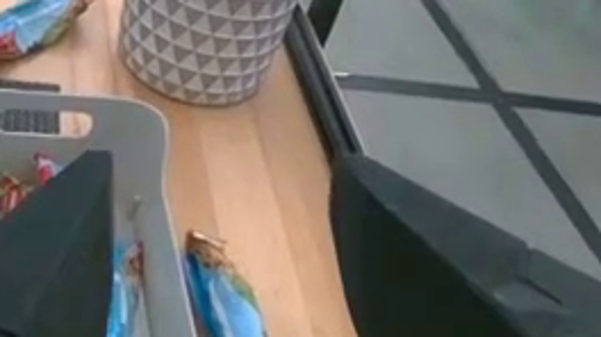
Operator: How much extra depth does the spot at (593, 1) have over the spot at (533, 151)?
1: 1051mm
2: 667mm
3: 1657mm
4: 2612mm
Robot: 1
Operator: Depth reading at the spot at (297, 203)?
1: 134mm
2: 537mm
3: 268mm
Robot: 2
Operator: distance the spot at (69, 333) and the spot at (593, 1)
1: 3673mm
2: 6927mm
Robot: 1
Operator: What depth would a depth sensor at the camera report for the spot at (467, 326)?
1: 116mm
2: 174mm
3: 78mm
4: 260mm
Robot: 3
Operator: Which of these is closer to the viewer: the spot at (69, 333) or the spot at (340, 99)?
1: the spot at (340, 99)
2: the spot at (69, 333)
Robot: 2
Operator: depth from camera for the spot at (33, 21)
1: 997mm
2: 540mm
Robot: 2
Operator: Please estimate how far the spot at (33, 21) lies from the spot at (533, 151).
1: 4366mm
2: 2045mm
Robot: 2
